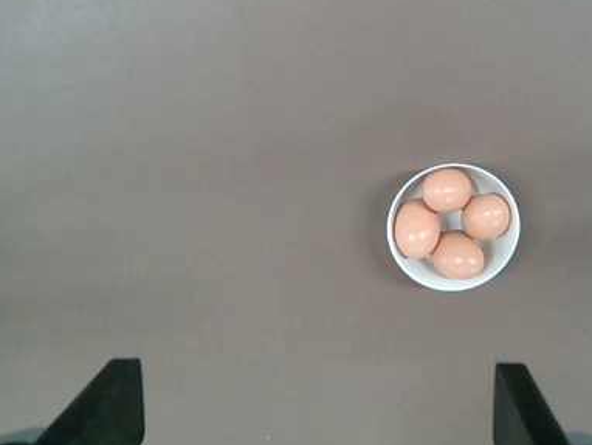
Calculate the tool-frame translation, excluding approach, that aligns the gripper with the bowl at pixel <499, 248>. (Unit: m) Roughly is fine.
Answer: Move the gripper 0.14m to the right and 0.07m down.
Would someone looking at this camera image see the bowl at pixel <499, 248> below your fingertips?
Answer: No.
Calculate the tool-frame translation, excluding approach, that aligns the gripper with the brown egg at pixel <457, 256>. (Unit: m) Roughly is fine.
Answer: Move 0.10m to the right and 0.07m down.
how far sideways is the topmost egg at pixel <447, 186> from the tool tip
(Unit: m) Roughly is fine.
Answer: About 0.09m to the right.
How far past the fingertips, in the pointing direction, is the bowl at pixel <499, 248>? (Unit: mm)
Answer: Close to 379mm.
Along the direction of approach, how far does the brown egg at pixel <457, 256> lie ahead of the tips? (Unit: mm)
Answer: That'd be 357mm.
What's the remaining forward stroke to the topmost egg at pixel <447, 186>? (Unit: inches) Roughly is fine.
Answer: That'd be 14in.
